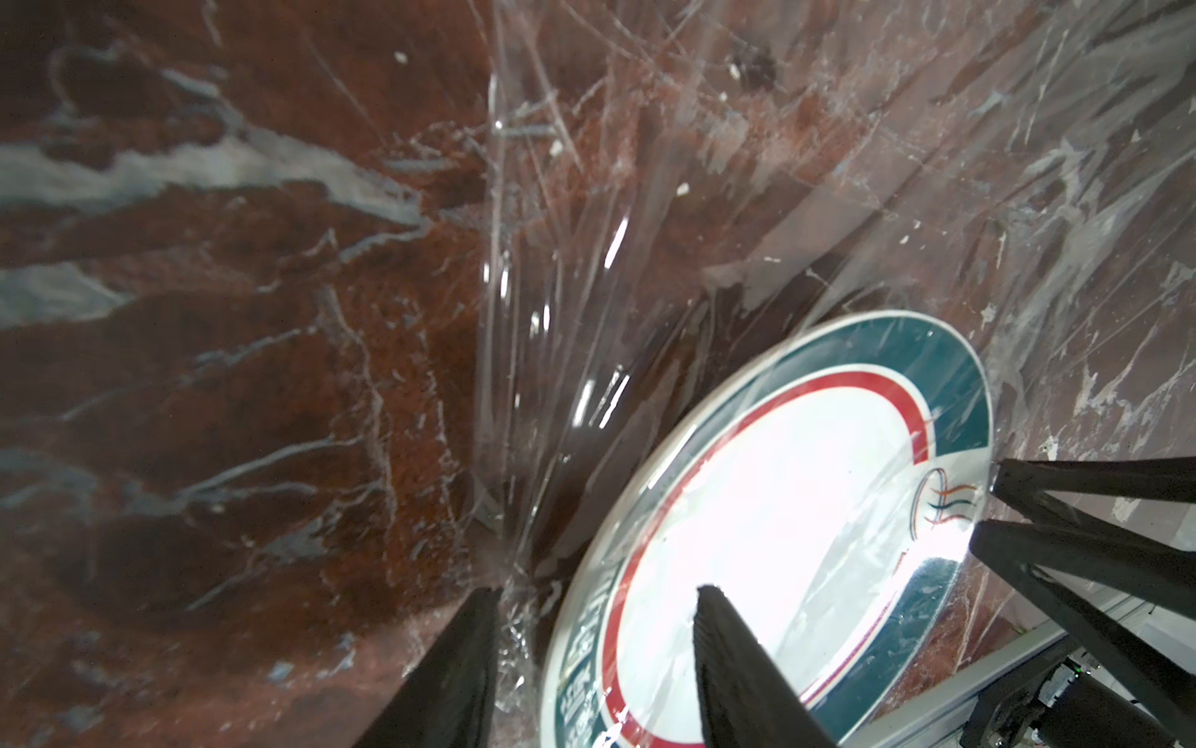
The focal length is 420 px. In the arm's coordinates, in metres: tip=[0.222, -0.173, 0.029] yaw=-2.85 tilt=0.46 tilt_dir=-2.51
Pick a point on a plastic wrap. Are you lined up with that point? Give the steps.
Plastic wrap: at (757, 169)
Going straight down, the gripper lands at: (588, 596)
Gap right in the picture ≈ 0.052 m
Gap up in the picture ≈ 0.089 m
Picture right, in the arm's axes = (cos(yaw), sin(yaw)) = (cos(-2.85), sin(-2.85)) = (-0.958, -0.287)
Picture up, in the arm's axes = (-sin(yaw), cos(yaw)) = (0.287, -0.958)
Move = gap right × picture right + gap up × picture up = 0.052 × (-0.958, -0.287) + 0.089 × (0.287, -0.958) = (-0.024, -0.100) m
New position = tip + move = (0.222, -0.173) + (-0.024, -0.100) = (0.198, -0.273) m
Distance to move = √((-0.024)² + (-0.100)²) = 0.103 m
Lined up (within 0.02 m)? 0.103 ≥ 0.02, so no
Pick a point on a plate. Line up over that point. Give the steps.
Plate: at (807, 494)
Going straight down, the gripper lands at: (588, 596)
Gap right in the picture ≈ 0.081 m
Gap up in the picture ≈ -0.001 m
Picture right, in the arm's axes = (cos(yaw), sin(yaw)) = (cos(-2.85), sin(-2.85)) = (-0.958, -0.287)
Picture up, in the arm's axes = (-sin(yaw), cos(yaw)) = (0.287, -0.958)
Move = gap right × picture right + gap up × picture up = 0.081 × (-0.958, -0.287) + (-0.001) × (0.287, -0.958) = (-0.078, -0.022) m
New position = tip + move = (0.222, -0.173) + (-0.078, -0.022) = (0.144, -0.195) m
Distance to move = √((-0.078)² + (-0.022)²) = 0.081 m
Lined up already (within 0.02 m)? 0.081 ≥ 0.02, so no
